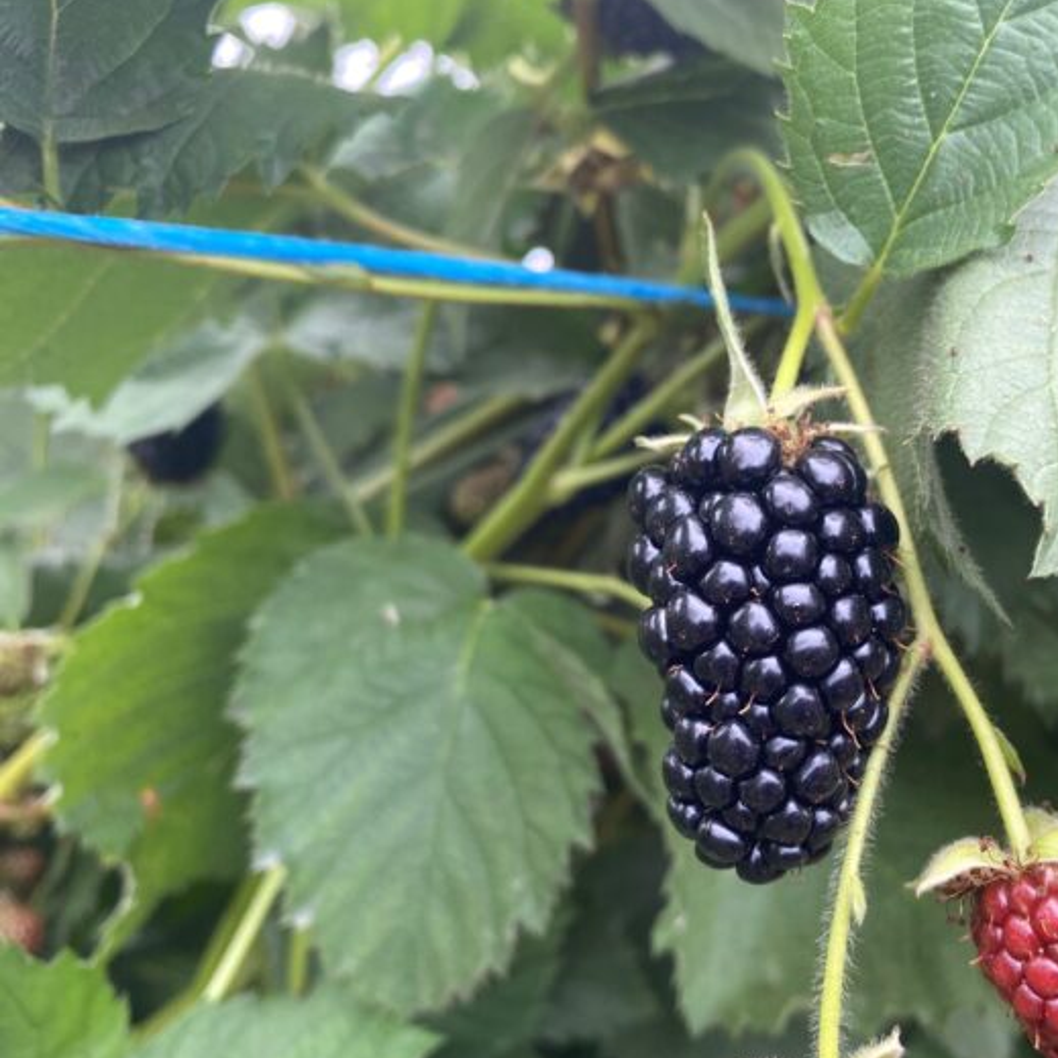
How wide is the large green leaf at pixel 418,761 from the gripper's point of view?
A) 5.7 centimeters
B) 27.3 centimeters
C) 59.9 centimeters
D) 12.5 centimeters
A
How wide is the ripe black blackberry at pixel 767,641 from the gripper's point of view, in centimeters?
2.3 centimeters
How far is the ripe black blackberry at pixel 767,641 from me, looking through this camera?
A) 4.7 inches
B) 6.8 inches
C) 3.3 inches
B
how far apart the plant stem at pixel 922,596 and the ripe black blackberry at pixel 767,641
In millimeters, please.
20 millimeters
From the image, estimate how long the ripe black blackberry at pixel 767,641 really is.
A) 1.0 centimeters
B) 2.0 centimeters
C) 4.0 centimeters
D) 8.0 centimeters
C
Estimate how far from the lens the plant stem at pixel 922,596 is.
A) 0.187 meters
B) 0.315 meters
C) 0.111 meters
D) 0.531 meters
A
